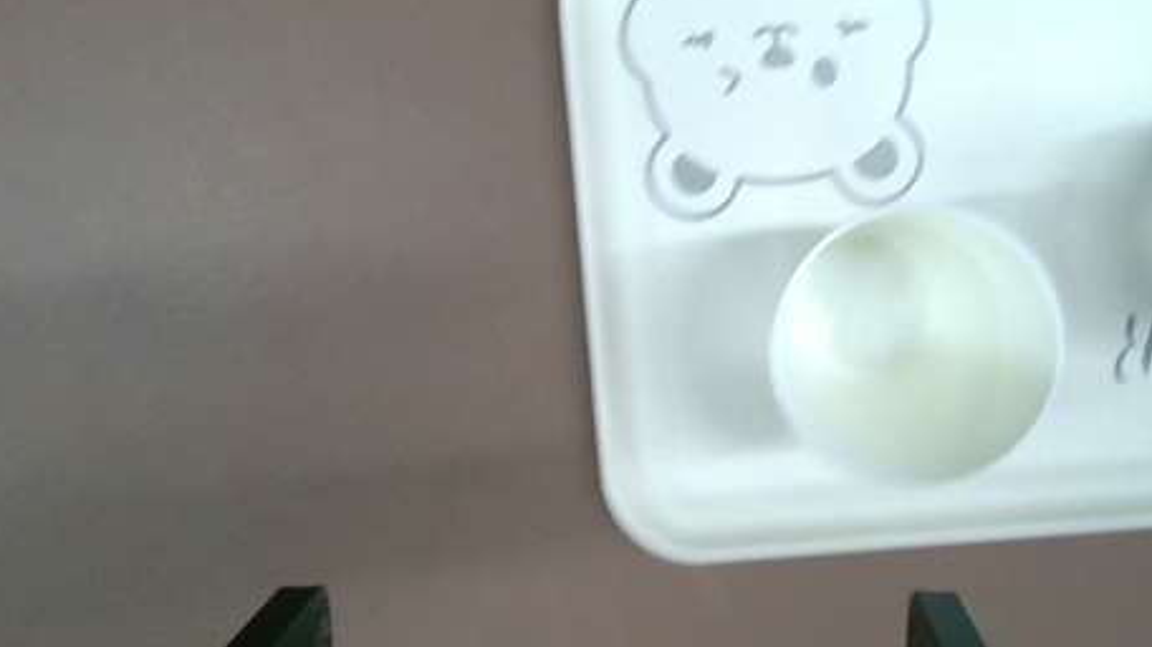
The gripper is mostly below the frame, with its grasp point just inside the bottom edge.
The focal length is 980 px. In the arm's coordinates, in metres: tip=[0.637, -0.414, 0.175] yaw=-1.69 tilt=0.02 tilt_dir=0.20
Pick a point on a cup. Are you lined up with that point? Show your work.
Cup: pixel (915, 344)
Spot straight below the gripper: (654, 416)
Offset right in the picture ≈ 0.091 m
Offset up in the picture ≈ 0.023 m
Picture right, in the arm's axes = (cos(yaw), sin(yaw)) = (cos(-1.69), sin(-1.69)) = (-0.119, -0.993)
Picture up, in the arm's axes = (-sin(yaw), cos(yaw)) = (0.993, -0.119)
Move = offset right × picture right + offset up × picture up = 0.091 × (-0.119, -0.993) + 0.023 × (0.993, -0.119) = (0.012, -0.093) m
Target = tip + move = (0.637, -0.414) + (0.012, -0.093) = (0.649, -0.507) m
Length of the move = √(0.012² + (-0.093)²) = 0.094 m
Lined up (within 0.02 m)? 0.094 ≥ 0.02, so no
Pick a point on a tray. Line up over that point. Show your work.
Tray: pixel (1044, 49)
Spot straight below the gripper: (654, 416)
Offset right in the picture ≈ 0.134 m
Offset up in the picture ≈ 0.123 m
Picture right, in the arm's axes = (cos(yaw), sin(yaw)) = (cos(-1.69), sin(-1.69)) = (-0.119, -0.993)
Picture up, in the arm's axes = (-sin(yaw), cos(yaw)) = (0.993, -0.119)
Move = offset right × picture right + offset up × picture up = 0.134 × (-0.119, -0.993) + 0.123 × (0.993, -0.119) = (0.106, -0.148) m
Target = tip + move = (0.637, -0.414) + (0.106, -0.148) = (0.743, -0.562) m
Length of the move = √(0.106² + (-0.148)²) = 0.182 m
Lined up before moving (within 0.02 m)? 0.182 ≥ 0.02, so no
